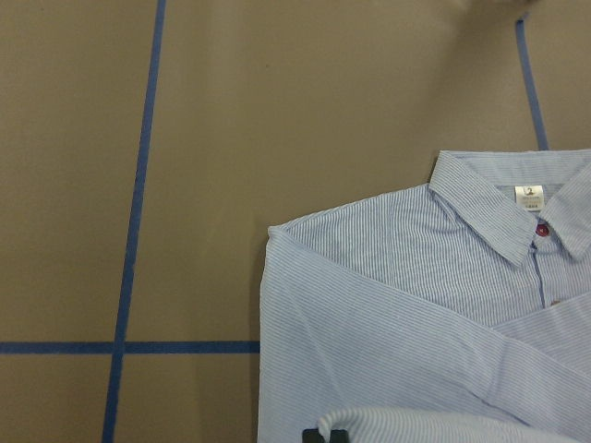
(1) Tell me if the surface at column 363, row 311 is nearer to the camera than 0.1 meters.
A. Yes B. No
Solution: B.
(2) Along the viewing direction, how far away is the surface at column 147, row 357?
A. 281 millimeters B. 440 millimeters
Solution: A.
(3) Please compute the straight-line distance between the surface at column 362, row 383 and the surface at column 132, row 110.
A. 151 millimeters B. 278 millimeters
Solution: B.
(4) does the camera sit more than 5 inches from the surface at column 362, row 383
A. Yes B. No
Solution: A.
